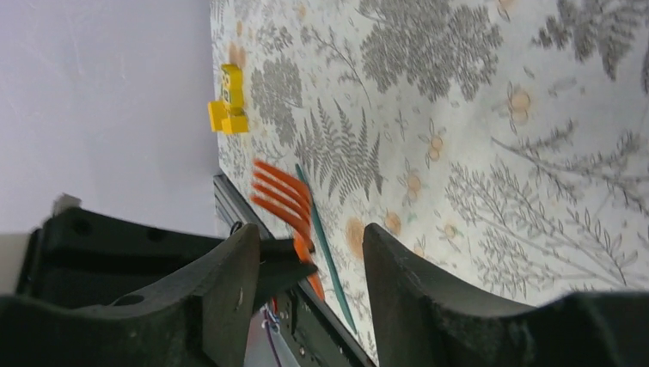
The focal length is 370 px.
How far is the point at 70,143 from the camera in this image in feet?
2.095

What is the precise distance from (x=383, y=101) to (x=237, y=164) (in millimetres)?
402

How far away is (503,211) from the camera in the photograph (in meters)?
0.209

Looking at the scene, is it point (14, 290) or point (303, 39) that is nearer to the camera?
point (14, 290)

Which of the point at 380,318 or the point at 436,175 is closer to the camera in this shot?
the point at 380,318

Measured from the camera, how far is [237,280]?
10.7cm

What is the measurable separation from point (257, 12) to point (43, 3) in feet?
1.190

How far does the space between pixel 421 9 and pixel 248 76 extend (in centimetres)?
32.8

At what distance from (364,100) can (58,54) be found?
21.96 inches

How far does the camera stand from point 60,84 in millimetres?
597

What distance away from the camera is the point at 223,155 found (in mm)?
704

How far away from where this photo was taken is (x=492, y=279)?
0.224 m

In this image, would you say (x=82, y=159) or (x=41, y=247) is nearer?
(x=41, y=247)

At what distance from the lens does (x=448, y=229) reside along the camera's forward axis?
247mm

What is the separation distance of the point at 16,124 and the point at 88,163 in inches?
4.78

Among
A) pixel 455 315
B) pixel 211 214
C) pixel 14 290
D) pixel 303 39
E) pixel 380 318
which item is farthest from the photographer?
pixel 211 214

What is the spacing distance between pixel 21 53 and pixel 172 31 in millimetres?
230

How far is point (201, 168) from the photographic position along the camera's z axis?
783mm

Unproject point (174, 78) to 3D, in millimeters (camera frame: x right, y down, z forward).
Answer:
(-281, -195, 682)

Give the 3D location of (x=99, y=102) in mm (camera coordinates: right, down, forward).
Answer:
(-396, -142, 636)

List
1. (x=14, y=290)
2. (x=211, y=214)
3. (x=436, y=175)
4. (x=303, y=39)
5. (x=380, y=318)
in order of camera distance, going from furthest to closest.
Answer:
(x=211, y=214) → (x=303, y=39) → (x=436, y=175) → (x=14, y=290) → (x=380, y=318)

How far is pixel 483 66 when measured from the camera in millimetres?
205

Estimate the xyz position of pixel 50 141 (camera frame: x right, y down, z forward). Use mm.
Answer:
(-473, -73, 621)
